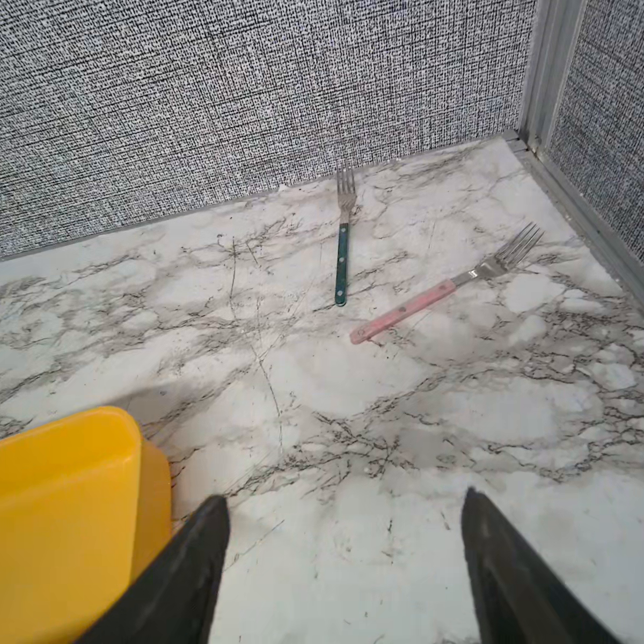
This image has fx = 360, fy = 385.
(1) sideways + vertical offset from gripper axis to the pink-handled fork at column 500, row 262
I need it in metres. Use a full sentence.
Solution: The sideways and vertical offset from the gripper's axis to the pink-handled fork at column 500, row 262 is 0.162 metres to the right and 0.039 metres down.
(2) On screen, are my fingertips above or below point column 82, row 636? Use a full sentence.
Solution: In the image, the fingertips are above point column 82, row 636.
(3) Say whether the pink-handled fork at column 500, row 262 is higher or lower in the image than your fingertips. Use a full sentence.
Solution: The pink-handled fork at column 500, row 262 is higher in the image.
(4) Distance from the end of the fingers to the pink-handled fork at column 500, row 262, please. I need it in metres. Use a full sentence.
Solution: The distance separating the pink-handled fork from the fingertips is 0.348 metres.
